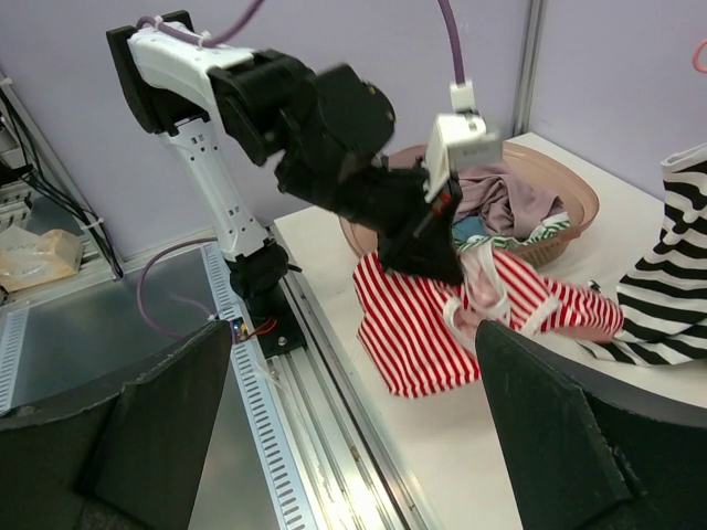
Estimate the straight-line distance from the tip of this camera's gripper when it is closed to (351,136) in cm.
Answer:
17.4

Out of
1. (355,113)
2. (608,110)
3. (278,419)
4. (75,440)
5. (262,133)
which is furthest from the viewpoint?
(608,110)

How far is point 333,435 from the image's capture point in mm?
574

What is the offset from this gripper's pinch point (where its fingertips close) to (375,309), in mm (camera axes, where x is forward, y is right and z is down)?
(291, 19, 21)

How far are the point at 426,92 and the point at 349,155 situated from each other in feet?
2.53

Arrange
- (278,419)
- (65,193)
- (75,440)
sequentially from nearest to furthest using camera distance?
(75,440) → (278,419) → (65,193)

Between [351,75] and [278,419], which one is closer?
[351,75]

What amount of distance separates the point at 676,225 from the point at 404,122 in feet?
2.05

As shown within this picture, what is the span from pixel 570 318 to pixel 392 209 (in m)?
0.21

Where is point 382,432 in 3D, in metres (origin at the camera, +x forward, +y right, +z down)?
(0.570, 0.033, 0.215)

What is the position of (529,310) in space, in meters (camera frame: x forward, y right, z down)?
(0.395, 0.157, 0.038)

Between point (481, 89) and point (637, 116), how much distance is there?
344 mm

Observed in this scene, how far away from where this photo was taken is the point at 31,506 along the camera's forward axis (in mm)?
61

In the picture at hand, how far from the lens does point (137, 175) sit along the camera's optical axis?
31.99 inches

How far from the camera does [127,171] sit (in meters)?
0.80

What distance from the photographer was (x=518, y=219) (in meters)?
0.72

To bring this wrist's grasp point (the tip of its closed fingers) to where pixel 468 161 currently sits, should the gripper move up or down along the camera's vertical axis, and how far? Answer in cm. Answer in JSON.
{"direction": "up", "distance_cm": 10.3}

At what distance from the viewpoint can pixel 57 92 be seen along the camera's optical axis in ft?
2.24

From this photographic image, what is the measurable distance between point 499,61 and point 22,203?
4.119ft

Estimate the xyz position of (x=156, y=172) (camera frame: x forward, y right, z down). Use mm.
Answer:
(824, -386, -186)

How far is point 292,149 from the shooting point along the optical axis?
0.34 m

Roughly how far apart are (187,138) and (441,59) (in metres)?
0.64

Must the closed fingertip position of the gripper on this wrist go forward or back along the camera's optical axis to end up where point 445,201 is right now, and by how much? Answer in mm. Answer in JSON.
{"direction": "forward", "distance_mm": 207}

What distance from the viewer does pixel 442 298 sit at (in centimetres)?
42.4

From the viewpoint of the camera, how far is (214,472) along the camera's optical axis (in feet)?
1.83

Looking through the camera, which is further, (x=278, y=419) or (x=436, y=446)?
(x=278, y=419)

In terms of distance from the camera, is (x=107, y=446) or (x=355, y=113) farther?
(x=355, y=113)
